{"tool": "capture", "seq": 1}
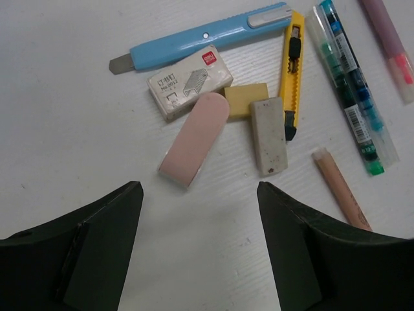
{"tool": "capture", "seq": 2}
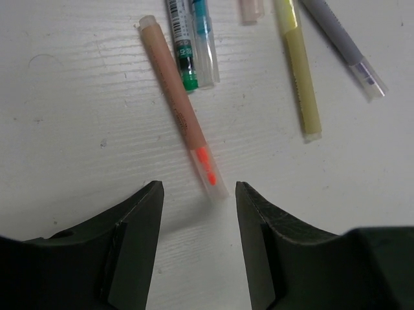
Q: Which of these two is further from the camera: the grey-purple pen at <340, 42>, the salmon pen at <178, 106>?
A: The grey-purple pen.
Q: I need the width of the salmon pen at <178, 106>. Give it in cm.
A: 1.2 centimetres.
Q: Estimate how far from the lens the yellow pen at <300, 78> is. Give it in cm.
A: 18.3 centimetres.
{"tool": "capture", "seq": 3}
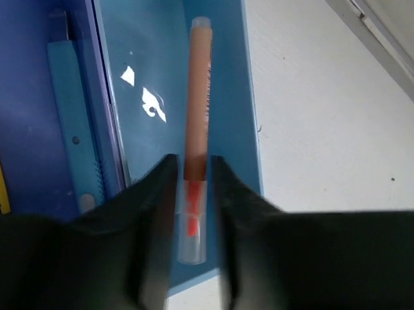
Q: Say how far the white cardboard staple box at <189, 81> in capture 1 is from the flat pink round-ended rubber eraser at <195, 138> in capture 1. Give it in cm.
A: 4.6 centimetres.
